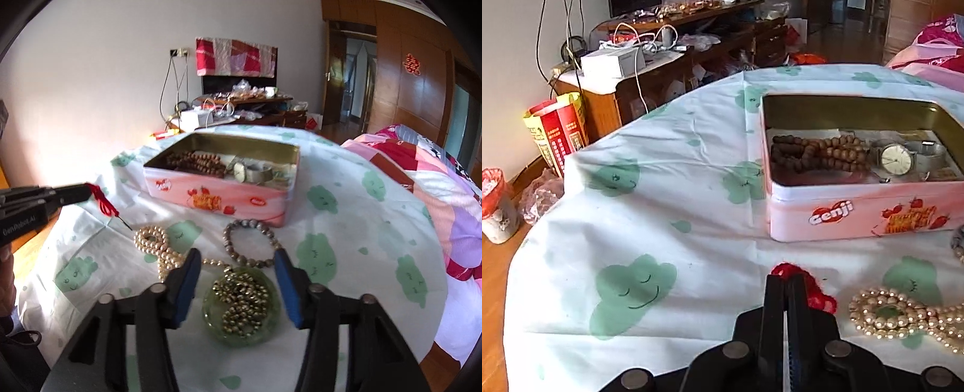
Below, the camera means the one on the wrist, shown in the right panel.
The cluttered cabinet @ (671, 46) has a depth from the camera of 1.250m.
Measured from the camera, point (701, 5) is 1.316m away.
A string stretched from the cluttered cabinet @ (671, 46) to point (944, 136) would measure 1.203m.
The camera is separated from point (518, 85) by 1.134m.
